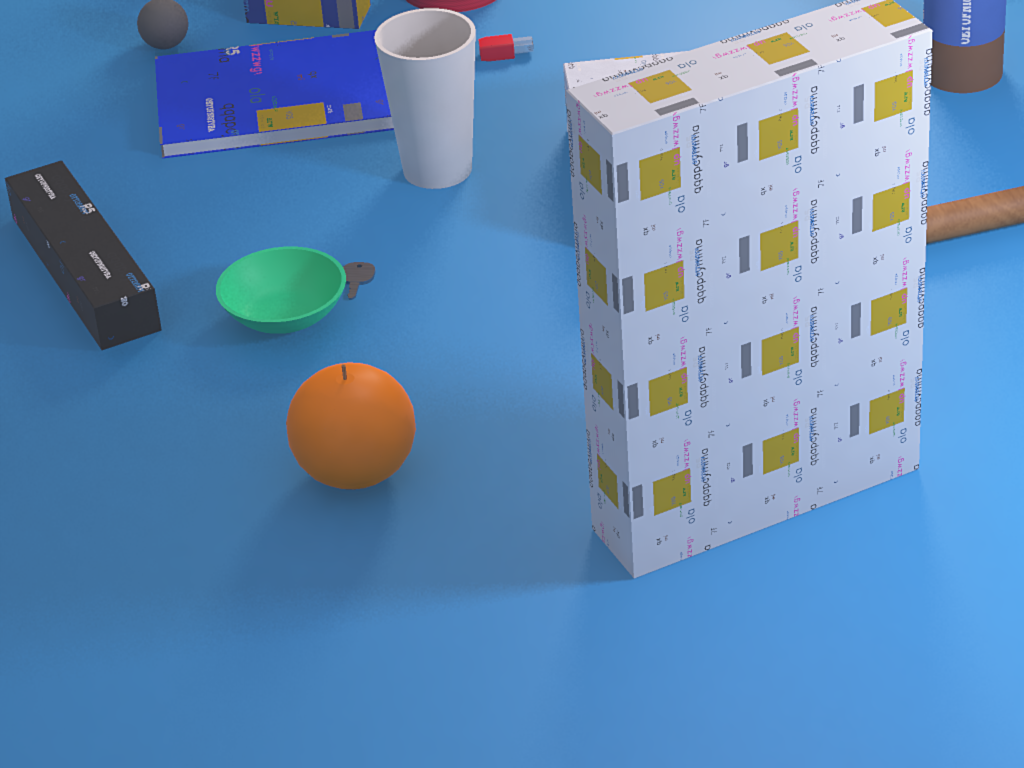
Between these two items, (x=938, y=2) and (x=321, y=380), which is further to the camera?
(x=938, y=2)

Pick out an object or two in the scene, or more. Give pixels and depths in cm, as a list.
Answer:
- box [83,255]: 193.3 cm
- ball [162,23]: 219.3 cm

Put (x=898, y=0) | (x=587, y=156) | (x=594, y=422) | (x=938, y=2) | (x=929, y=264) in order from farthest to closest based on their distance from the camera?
1. (x=898, y=0)
2. (x=938, y=2)
3. (x=929, y=264)
4. (x=594, y=422)
5. (x=587, y=156)

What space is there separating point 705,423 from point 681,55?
0.222 m

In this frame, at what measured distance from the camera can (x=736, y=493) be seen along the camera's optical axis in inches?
66.47

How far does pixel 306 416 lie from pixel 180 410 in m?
0.146

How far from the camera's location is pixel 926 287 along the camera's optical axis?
1.904 m

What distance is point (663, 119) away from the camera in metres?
1.509

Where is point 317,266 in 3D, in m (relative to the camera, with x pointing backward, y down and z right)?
(-1.937, -0.080, -0.133)

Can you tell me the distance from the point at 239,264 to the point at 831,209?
495 mm

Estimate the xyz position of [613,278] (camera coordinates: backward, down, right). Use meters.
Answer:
(-1.562, -0.058, 0.056)

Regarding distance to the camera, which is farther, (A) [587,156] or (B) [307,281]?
(B) [307,281]

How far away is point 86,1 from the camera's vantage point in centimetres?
228.9

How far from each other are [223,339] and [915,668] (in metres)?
0.551

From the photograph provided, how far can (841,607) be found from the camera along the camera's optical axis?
1.656 m

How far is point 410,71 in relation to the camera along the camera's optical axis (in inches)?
77.53

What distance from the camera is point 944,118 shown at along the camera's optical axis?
81.47 inches

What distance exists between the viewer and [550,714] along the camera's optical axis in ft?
5.250
